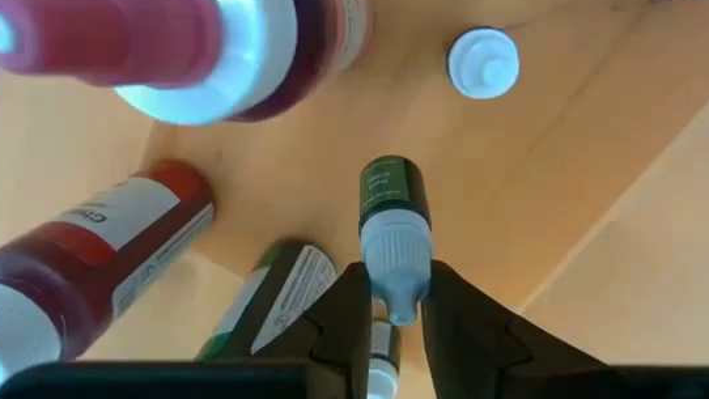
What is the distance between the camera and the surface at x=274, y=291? about 14.5 centimetres
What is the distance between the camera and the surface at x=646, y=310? about 17.0 centimetres
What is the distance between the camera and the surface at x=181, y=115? about 6.8 centimetres
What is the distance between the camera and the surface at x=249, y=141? about 16.8 centimetres
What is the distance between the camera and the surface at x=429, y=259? about 9.9 centimetres
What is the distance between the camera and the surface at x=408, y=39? about 14.3 centimetres
